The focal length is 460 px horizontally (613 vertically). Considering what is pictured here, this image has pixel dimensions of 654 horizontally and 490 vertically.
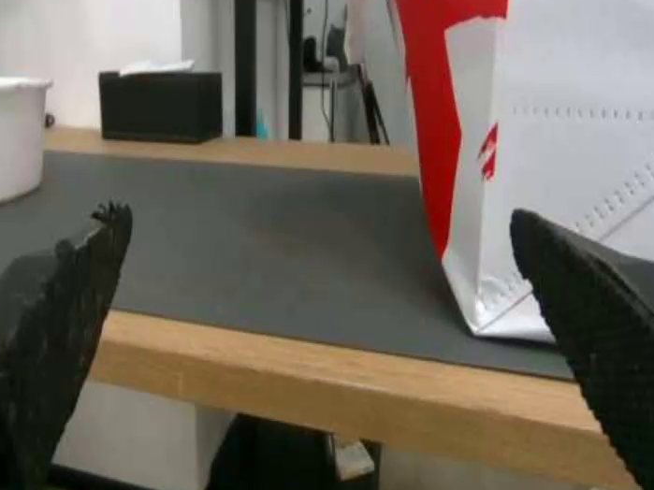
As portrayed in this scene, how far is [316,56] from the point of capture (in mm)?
2194

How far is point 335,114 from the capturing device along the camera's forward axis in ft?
6.83

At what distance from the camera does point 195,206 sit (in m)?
0.48

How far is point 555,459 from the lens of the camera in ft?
0.77

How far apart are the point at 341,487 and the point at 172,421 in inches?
17.51

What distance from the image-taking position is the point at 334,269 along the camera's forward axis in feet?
1.19

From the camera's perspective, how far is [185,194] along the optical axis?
51.3 centimetres

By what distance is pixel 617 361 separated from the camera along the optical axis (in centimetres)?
9.1

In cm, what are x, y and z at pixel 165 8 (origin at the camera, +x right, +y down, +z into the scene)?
(-32.9, -36.2, 89.0)

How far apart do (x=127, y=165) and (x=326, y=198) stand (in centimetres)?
31.1

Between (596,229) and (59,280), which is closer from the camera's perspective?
(59,280)

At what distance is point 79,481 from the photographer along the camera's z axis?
1.20 metres

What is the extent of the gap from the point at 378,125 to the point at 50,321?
298.3 cm

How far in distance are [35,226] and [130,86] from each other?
1.451 feet

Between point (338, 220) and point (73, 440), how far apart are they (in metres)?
1.09

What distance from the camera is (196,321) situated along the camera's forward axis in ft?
0.94

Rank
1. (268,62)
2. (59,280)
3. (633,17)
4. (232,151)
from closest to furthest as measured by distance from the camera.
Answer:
(59,280)
(633,17)
(232,151)
(268,62)

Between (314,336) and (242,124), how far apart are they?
2.770 ft

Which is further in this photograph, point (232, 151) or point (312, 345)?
point (232, 151)

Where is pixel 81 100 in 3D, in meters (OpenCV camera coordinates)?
(-0.543, -0.241, 0.957)

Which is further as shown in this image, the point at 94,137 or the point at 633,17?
the point at 94,137

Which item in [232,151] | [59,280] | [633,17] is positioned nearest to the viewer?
[59,280]

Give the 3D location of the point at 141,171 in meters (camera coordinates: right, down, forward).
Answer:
(-0.254, -0.076, 0.605)
